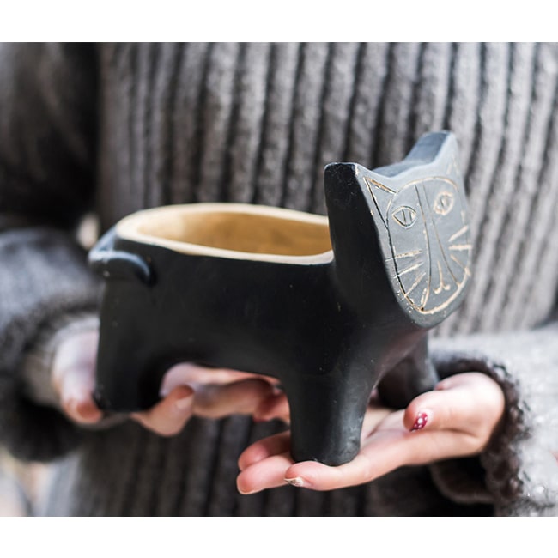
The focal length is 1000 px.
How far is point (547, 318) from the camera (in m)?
0.758
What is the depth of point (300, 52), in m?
0.689
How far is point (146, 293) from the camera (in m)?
0.568
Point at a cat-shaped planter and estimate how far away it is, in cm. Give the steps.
Pixel: (293, 294)
Edge pixels: (100, 338), (468, 256)
Size in pixels = sqrt((468 - 100)^2 + (338 - 256)^2) = 377 px
True size ≈ 20.0 cm
Depth = focal length * true size / size in pixels = 1000 * 20.0 / 377 = 53.1 cm
